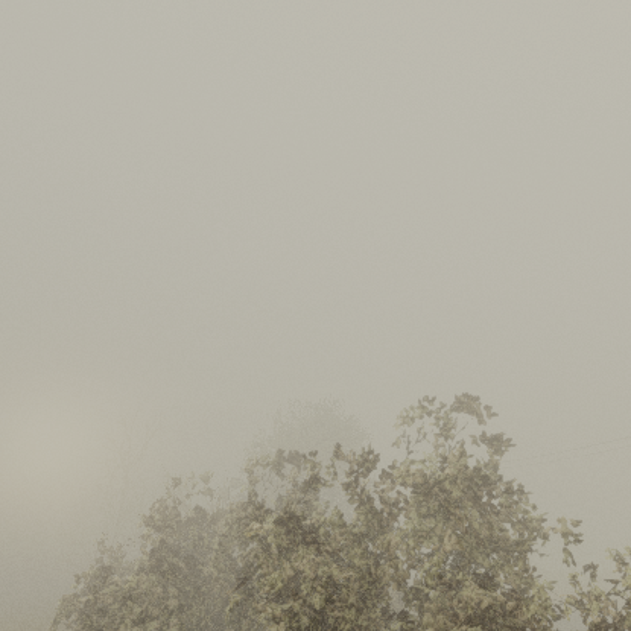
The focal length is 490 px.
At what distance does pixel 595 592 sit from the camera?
811 cm

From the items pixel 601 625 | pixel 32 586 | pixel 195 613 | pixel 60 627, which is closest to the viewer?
pixel 601 625

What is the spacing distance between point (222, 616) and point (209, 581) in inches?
81.6

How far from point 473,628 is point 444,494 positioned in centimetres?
278

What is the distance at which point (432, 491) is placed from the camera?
9.32m

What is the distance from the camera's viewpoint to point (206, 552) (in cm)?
1699

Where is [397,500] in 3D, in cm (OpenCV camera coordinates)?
(172, 419, 1047)

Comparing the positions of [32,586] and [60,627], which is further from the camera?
[32,586]

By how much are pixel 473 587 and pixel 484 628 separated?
939mm

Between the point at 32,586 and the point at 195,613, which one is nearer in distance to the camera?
the point at 195,613

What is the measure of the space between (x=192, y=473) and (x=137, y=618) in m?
6.88

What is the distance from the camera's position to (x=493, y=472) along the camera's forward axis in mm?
10683

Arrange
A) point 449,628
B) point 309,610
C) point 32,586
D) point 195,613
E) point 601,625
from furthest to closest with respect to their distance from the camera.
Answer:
1. point 32,586
2. point 195,613
3. point 309,610
4. point 449,628
5. point 601,625

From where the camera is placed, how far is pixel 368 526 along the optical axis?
9.80m

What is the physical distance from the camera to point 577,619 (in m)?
27.7

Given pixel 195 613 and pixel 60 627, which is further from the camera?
pixel 60 627

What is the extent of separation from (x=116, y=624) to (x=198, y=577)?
3.20 metres

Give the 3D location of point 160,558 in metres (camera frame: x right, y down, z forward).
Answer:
(-4.66, 7.49, 13.87)

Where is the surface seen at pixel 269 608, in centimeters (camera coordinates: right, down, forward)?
(-86, 549, 858)
